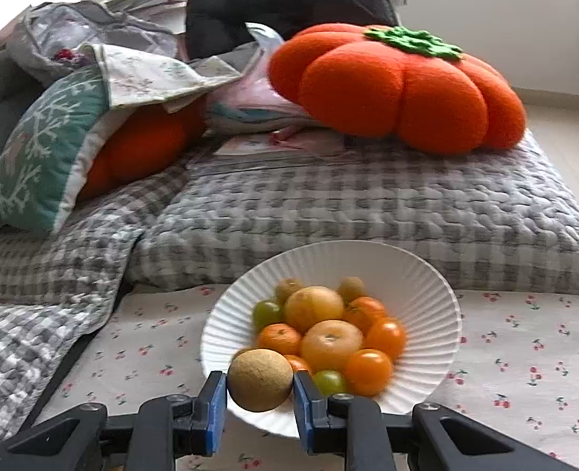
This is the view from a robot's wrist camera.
Q1. Of the two, the orange pumpkin cushion at <395, 89> and the plate at <437, 295>, which is closest to the camera? Answer in a sentence.
A1. That would be the plate.

Q2. Of the two, the spot at pixel <480, 185> and the spot at pixel <227, 105>, which is closest to the camera? Answer in a sentence.
A2. That would be the spot at pixel <480, 185>.

Q3. Of the two, the spot at pixel <382, 268> and the spot at pixel <475, 0>, which is closest to the camera? Answer in a sentence.
A3. That would be the spot at pixel <382, 268>.

Q4. Of the two, the spot at pixel <556, 88> and the spot at pixel <172, 224>, which is closest to the camera? Answer in a sentence.
A4. That would be the spot at pixel <172, 224>.

Q5. Please report the distance between the lens and the spot at pixel <92, 170>. No need to be exact. Answer in a sentence.
A5. It's roughly 57 cm from the lens.

Q6. Can you measure the orange pumpkin cushion at <395, 89> to the plate at <437, 295>? No need to be exact. Tell me briefly.
A6. approx 24 cm

Q7. Kindly provide the distance between the spot at pixel <172, 224> and the spot at pixel <556, 88>. No need to be exact. Tell me briefly.
A7. About 229 cm, straight-line.

